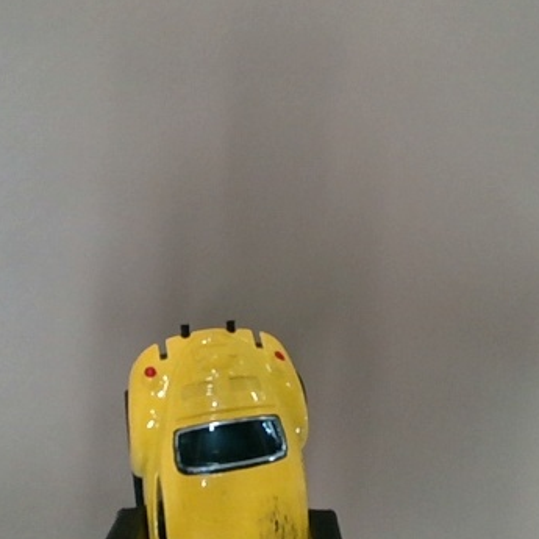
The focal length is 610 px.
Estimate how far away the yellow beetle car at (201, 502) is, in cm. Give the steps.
Real size ≈ 3.8 cm
Edges: (145, 506), (304, 496)
Size in the image = √((304 − 145)² + (506 − 496)²) = 159 px
Distance from the camera = focal length × real size ÷ size in the image = 610 × 3.8 ÷ 159 = 14.6 cm
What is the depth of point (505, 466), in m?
0.380
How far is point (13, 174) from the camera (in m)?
0.271
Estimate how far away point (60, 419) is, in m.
0.292
